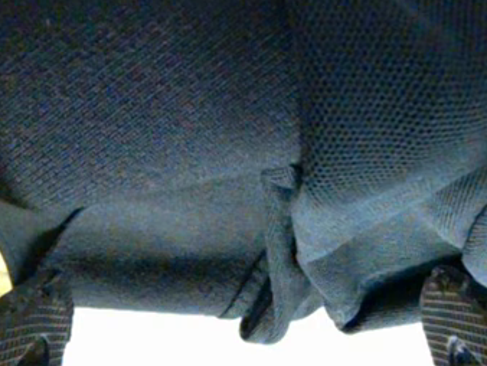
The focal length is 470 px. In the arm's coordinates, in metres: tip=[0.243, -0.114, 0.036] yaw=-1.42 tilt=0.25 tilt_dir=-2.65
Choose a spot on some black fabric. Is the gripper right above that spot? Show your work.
Black fabric: pixel (326, 105)
Going straight down, the gripper lands at: (231, 136)
Gap right in the picture: about 0.011 m
Gap up in the picture: about 0.048 m
Picture right, in the arm's axes = (cos(yaw), sin(yaw)) = (cos(-1.42), sin(-1.42)) = (0.150, -0.989)
Picture up, in the arm's axes = (-sin(yaw), cos(yaw)) = (0.989, 0.150)
Move = gap right * picture right + gap up * picture up = 0.011 * (0.150, -0.989) + 0.048 * (0.989, 0.150) = (0.049, -0.004) m
Goal = tip + move = (0.243, -0.114) + (0.049, -0.004) = (0.292, -0.118) m
Distance to move = sqrt(0.049^2 + (-0.004)^2) = 0.049 m
Lined up (within 0.02 m)? 0.049 >= 0.02, so no
